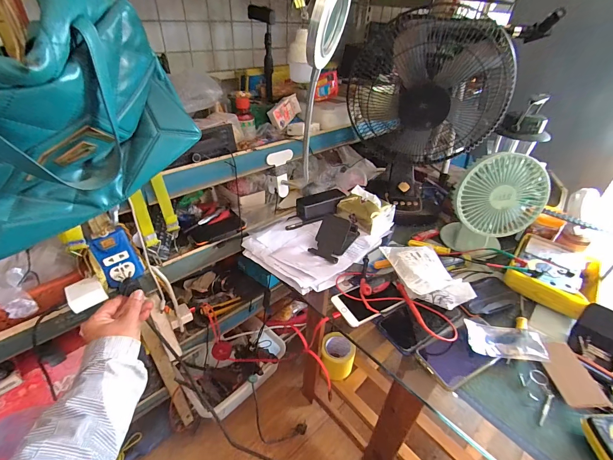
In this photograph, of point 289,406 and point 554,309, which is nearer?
point 554,309

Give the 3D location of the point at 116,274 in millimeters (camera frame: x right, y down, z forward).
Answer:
(-337, 79, 536)

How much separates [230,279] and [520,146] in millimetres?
954

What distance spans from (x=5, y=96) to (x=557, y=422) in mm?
740

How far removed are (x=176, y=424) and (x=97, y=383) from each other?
28.97 inches

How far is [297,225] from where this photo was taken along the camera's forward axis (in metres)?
0.749

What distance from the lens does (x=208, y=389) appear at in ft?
3.061

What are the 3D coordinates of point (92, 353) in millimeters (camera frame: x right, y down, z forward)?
(-313, 180, 440)

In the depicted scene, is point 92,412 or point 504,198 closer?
point 92,412

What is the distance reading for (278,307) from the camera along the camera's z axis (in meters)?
1.029

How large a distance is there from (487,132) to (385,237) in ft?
1.058

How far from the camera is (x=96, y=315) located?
49.4cm

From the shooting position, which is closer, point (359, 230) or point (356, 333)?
point (359, 230)

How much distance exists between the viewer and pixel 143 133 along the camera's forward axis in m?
0.391

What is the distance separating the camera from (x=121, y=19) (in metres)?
0.316

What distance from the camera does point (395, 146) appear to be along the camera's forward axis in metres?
0.769

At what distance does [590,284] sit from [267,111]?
817 mm

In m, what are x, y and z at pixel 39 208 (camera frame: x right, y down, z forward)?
(-0.300, -0.024, 0.339)

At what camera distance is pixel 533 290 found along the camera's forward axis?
59.9 cm

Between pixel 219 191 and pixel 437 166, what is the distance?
700 millimetres

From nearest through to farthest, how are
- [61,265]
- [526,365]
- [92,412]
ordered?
[92,412] < [526,365] < [61,265]

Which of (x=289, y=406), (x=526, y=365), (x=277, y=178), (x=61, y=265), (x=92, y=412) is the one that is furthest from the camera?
(x=289, y=406)

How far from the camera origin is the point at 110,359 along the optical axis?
0.427 m
